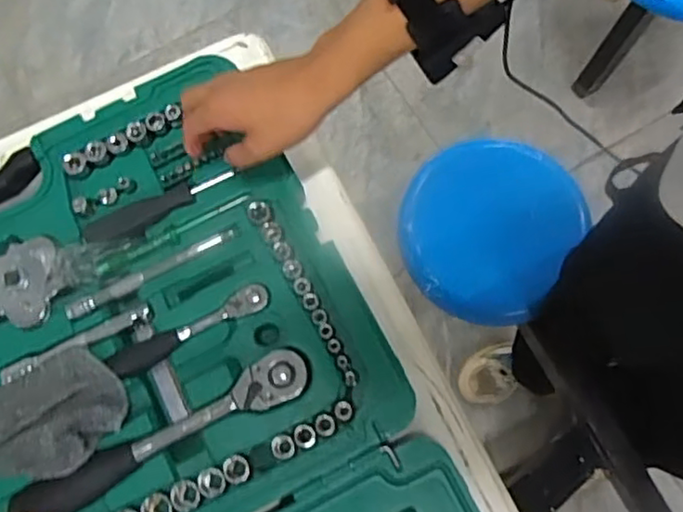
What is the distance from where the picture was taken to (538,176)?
0.925 metres

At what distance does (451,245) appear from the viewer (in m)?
0.903

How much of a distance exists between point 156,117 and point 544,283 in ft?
1.944

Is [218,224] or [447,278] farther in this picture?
[447,278]

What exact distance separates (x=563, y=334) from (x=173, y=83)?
0.606 m

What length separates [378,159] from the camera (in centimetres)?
136.9

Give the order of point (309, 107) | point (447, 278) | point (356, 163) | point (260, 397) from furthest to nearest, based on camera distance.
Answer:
1. point (356, 163)
2. point (447, 278)
3. point (260, 397)
4. point (309, 107)

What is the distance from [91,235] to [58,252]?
0.029m

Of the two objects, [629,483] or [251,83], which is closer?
[251,83]

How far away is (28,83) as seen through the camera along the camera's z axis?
1.534 meters

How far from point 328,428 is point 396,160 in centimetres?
97.7

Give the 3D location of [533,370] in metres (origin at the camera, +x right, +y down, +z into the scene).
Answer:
(0.372, 0.223, 1.192)

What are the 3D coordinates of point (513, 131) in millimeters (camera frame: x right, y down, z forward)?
(387, -281, 1383)

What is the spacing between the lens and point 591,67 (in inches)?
55.14

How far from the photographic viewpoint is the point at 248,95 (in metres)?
0.439

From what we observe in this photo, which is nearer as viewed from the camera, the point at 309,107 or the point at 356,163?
the point at 309,107

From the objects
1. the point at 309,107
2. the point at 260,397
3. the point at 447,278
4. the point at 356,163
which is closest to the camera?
the point at 309,107

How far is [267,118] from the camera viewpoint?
44.2cm

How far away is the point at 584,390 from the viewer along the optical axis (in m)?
0.867

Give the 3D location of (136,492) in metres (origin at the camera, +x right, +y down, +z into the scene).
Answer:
(-0.157, 0.181, 0.472)

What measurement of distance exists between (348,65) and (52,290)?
0.312 meters

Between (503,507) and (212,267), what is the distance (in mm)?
313

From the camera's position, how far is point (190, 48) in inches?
60.70
